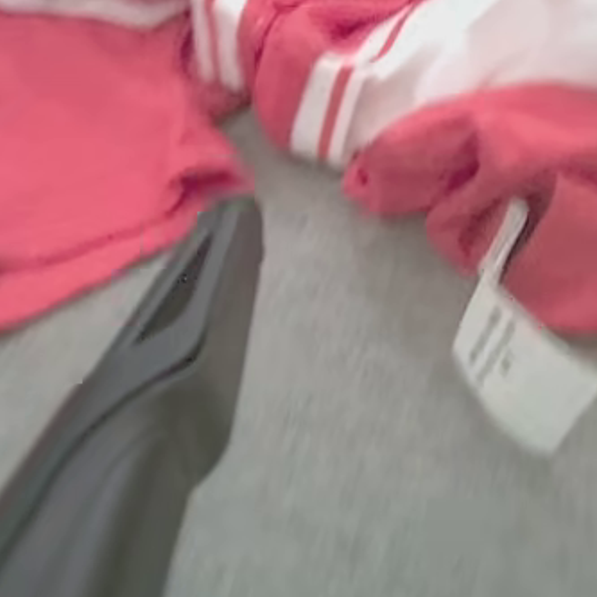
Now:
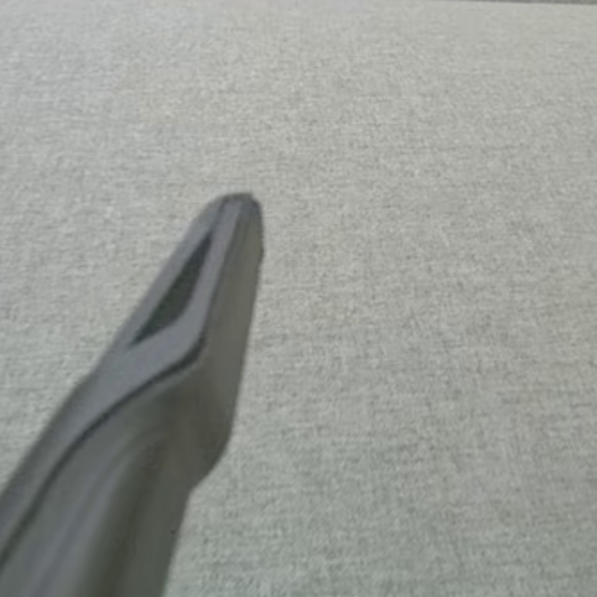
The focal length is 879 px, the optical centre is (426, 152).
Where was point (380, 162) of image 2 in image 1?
out of view
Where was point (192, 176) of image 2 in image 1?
out of view
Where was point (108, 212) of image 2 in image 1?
out of view
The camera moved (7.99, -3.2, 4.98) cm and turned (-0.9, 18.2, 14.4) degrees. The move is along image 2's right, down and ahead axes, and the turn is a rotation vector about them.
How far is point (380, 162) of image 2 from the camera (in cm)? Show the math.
Match in image 1: out of view, so can't triangulate
Depth by eye ≈ 29.0 cm
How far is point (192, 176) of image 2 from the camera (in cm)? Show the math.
Match in image 1: out of view, so can't triangulate
Depth by eye ≈ 27.3 cm
